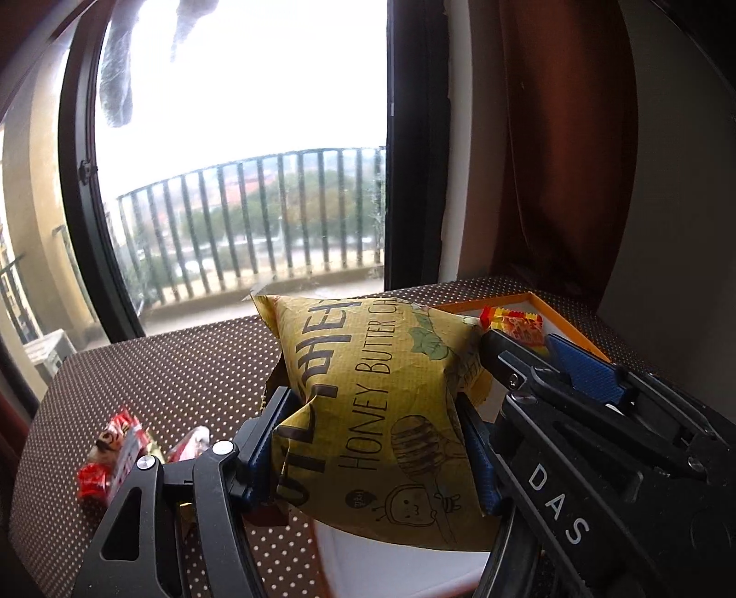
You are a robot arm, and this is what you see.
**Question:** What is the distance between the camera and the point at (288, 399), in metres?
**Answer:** About 0.109 m from the camera.

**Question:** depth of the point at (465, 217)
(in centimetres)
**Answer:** Approximately 55.4 cm.

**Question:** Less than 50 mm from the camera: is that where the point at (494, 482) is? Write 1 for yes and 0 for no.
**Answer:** 0

